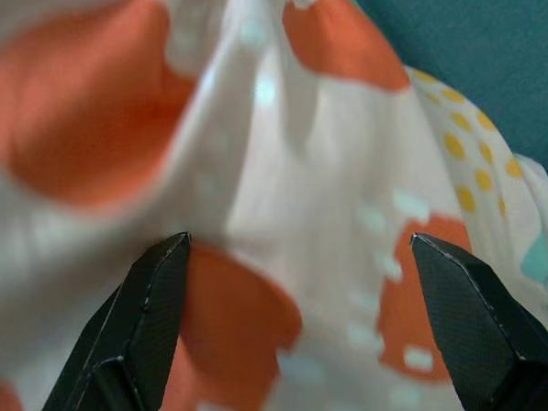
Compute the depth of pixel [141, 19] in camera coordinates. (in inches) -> 3.7
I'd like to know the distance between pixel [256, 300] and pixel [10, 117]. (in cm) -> 7.8
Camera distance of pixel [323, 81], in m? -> 0.129
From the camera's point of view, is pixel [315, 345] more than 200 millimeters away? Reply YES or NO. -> NO
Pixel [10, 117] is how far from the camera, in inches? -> 3.1
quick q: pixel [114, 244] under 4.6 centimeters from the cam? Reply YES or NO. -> NO
